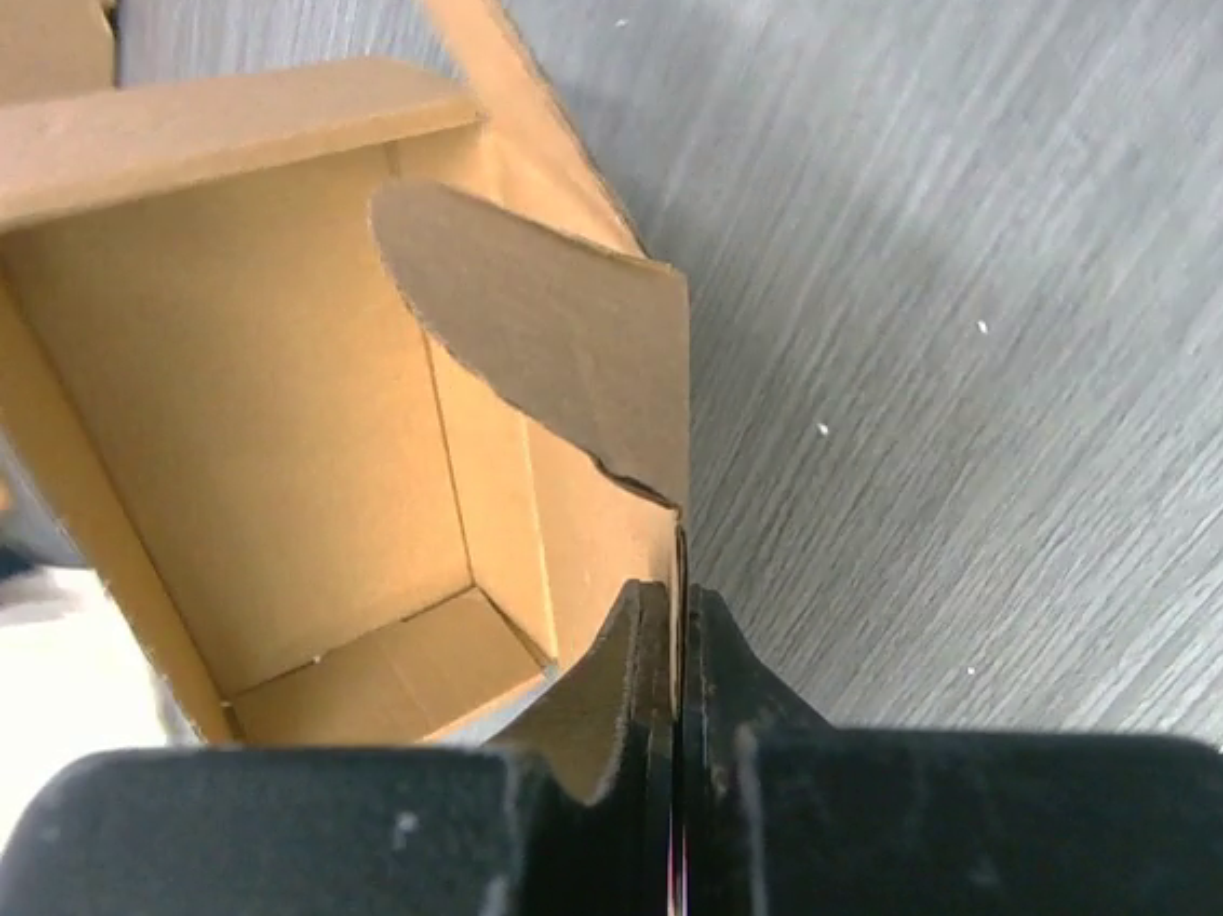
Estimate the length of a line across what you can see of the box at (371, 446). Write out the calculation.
Physical span ≈ 19.1 cm
Endpoints: (254, 77), (459, 724)
Span in pixels = sqrt((459 - 254)^2 + (724 - 77)^2) = 679 px
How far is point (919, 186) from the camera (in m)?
0.20
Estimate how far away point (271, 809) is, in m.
0.03
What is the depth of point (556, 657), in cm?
29.4
